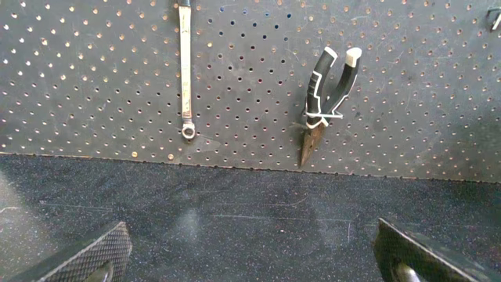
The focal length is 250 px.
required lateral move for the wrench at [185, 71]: left
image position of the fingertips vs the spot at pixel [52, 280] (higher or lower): higher
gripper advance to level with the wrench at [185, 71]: 9.6 in
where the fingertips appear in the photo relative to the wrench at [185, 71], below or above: below
